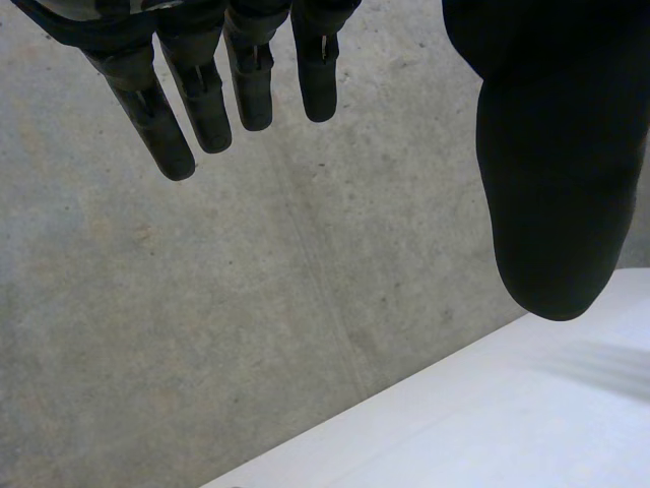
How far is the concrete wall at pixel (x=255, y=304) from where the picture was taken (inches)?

Approx. 26.7 inches.

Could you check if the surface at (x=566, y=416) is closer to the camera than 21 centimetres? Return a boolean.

False

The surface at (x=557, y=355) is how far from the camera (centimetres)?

Approx. 61.4 centimetres.

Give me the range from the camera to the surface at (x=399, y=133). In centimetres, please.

Approx. 77.8 centimetres.

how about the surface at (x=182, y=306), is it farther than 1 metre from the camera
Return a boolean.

False

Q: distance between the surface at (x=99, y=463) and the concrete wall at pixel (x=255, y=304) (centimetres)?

Approx. 33.0 centimetres.

